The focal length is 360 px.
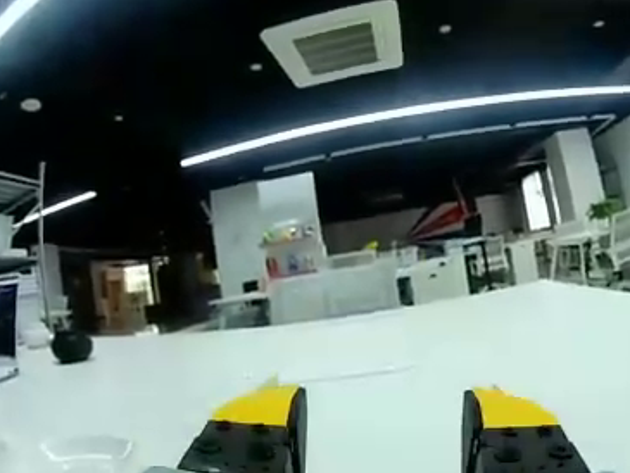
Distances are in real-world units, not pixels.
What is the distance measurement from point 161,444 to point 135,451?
33 mm

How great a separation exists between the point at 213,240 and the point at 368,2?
4678mm

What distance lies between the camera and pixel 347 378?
19.61 inches

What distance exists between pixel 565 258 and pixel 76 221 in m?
6.92

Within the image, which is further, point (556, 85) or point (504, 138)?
point (504, 138)

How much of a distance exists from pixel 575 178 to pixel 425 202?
242.7cm

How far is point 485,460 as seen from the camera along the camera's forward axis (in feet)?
0.20

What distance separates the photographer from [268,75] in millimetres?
2883

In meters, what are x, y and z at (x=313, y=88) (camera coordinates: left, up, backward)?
(0.051, 1.366, -3.211)

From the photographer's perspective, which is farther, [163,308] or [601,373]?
[163,308]

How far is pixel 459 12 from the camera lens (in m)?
2.19

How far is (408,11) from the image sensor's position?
86.18 inches

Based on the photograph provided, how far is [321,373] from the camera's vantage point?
0.55 metres

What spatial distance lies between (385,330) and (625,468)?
0.67 meters

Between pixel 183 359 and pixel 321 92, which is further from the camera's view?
pixel 321 92

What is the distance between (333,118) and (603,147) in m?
4.76

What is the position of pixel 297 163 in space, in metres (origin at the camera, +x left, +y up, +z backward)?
(0.264, 1.054, -5.220)

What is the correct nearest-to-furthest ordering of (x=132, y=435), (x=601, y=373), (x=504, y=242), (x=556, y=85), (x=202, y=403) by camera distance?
(x=601, y=373)
(x=132, y=435)
(x=202, y=403)
(x=556, y=85)
(x=504, y=242)

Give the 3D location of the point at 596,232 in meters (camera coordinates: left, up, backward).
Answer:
(-2.897, 0.013, -2.976)

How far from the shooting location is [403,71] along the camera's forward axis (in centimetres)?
304.6

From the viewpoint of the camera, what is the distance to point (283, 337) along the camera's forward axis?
3.037 feet

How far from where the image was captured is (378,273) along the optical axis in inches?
47.38

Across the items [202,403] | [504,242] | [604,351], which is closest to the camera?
[604,351]
